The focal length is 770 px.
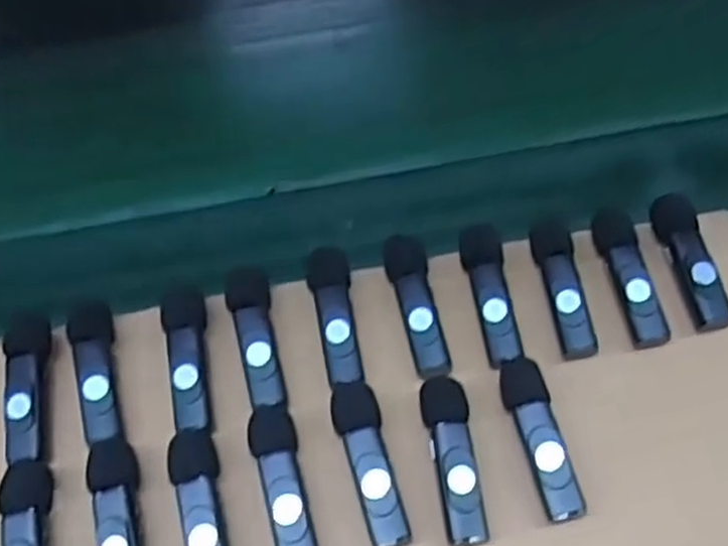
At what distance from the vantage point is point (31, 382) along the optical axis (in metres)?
0.32

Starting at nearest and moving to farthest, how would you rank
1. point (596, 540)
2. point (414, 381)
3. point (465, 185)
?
point (596, 540)
point (414, 381)
point (465, 185)

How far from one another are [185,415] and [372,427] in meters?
0.08

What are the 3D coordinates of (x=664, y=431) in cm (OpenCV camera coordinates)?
(11.9, 6.3, 30.3)

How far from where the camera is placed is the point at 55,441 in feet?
1.05

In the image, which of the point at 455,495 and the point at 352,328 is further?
the point at 352,328

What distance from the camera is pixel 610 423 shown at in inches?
12.15

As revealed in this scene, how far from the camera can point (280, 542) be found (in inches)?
11.21

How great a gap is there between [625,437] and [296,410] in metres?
0.13

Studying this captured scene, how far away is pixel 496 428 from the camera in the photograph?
0.31 meters

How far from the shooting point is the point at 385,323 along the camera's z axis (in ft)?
1.09

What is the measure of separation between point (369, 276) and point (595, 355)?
0.338ft

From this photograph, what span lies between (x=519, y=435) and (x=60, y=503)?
184 mm

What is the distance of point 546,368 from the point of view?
1.059 feet

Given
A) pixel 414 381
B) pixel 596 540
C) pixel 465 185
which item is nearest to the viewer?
pixel 596 540

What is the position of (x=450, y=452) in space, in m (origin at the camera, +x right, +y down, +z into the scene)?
(0.033, 0.069, 0.296)

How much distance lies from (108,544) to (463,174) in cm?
24.4

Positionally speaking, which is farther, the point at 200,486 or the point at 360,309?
the point at 360,309

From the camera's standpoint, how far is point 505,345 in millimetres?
322

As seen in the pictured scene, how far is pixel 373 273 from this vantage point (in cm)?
34.4

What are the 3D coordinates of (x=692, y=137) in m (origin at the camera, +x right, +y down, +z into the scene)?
(0.173, -0.071, 0.403)

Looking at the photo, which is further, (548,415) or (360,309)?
(360,309)

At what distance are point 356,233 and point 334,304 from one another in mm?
67
